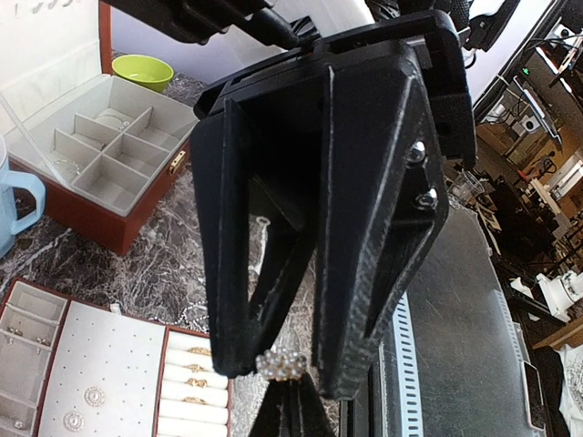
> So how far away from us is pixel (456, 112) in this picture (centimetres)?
8.6 centimetres
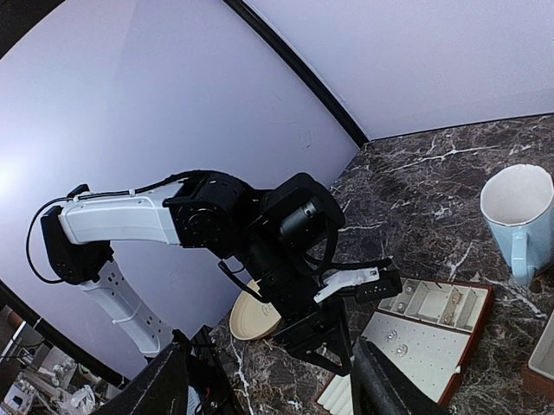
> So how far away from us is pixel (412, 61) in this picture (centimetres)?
53.3 centimetres
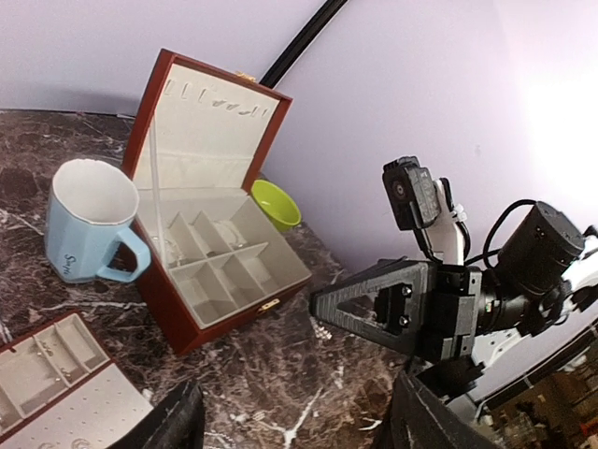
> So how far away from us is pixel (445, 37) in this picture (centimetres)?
58.7 centimetres
